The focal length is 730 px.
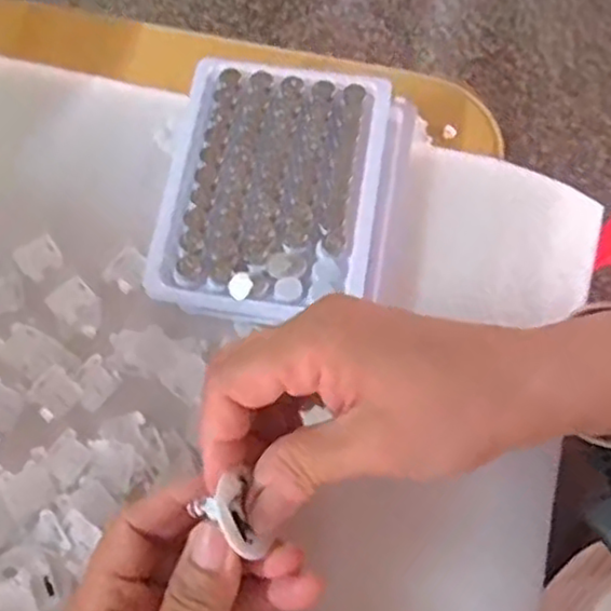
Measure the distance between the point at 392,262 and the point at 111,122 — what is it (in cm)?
16.6

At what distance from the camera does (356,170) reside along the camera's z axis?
35.4 centimetres

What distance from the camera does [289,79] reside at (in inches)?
14.55

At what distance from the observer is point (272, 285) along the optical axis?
12.96 inches

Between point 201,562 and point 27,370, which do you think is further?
point 27,370

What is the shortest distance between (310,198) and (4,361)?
161 millimetres

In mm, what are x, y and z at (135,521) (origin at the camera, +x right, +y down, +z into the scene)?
(-61, 78, 256)

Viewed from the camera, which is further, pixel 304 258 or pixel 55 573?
pixel 304 258

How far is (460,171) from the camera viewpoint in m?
0.38

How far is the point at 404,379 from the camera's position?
23.1cm

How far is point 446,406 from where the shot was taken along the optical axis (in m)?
0.23

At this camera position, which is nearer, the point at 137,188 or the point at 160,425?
the point at 160,425

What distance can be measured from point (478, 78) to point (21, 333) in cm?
116.6

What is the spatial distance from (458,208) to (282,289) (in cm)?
10.3

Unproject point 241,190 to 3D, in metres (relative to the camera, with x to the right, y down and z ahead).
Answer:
(-0.030, -0.053, 0.345)

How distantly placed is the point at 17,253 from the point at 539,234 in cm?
26.0

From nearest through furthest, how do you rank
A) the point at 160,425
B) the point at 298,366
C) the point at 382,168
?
the point at 298,366 < the point at 160,425 < the point at 382,168

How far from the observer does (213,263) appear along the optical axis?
331mm

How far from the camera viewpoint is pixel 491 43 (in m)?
1.35

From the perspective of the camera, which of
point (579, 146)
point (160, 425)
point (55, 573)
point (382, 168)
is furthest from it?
point (579, 146)

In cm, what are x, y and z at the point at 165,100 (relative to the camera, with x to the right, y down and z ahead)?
(-7.4, -10.7, 39.4)

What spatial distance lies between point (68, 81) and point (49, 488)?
0.711 feet

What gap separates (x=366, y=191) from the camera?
352mm
